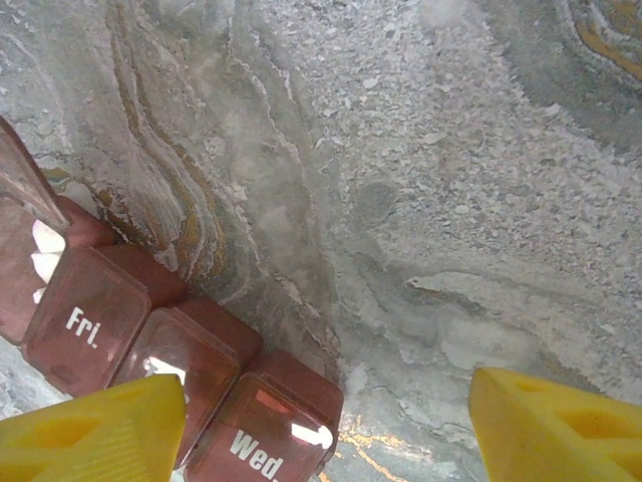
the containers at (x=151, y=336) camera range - 10.0 centimetres.
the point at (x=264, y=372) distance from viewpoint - 9.9 centimetres.
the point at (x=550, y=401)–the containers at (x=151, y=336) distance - 9.1 centimetres.
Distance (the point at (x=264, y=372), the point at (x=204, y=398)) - 1.7 centimetres.
